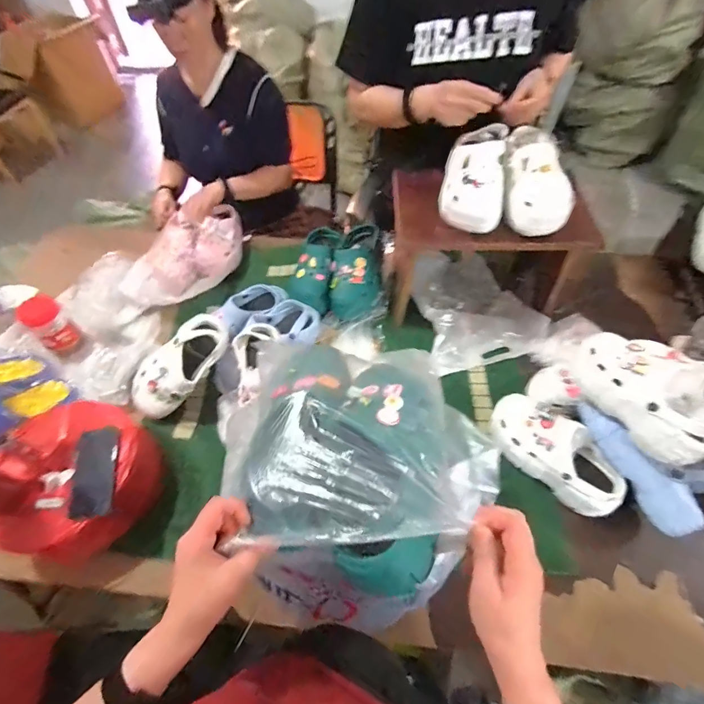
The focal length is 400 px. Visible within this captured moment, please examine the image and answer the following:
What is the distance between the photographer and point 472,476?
1.752 ft

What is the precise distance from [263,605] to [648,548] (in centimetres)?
71.7

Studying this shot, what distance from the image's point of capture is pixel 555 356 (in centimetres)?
97.7

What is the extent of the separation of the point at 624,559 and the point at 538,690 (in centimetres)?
60.1

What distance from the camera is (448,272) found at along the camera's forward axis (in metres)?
1.12

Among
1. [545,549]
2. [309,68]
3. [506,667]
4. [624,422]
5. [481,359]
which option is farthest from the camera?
[309,68]

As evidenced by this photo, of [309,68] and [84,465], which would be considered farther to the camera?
[309,68]

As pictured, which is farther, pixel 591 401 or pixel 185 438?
pixel 185 438

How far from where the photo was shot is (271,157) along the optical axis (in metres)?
1.29

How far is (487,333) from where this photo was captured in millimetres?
1006

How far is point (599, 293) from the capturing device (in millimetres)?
1110

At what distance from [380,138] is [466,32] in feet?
0.98

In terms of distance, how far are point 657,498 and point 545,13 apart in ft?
3.29

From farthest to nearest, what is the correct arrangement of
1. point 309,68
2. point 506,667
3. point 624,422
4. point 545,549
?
point 309,68 > point 545,549 > point 624,422 > point 506,667

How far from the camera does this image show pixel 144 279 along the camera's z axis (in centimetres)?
103.8

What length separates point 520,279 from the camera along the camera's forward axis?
3.501 feet

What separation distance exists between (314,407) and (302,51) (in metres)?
2.54

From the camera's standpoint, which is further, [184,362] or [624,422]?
[184,362]

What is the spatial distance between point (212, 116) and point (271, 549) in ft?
4.18

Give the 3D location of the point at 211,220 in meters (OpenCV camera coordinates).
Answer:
(-0.411, -0.380, 1.174)

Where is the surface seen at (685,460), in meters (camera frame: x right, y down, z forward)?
(0.530, 0.175, 0.657)

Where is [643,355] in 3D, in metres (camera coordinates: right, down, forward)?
(0.509, 0.009, 0.727)

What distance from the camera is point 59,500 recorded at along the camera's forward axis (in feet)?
2.27
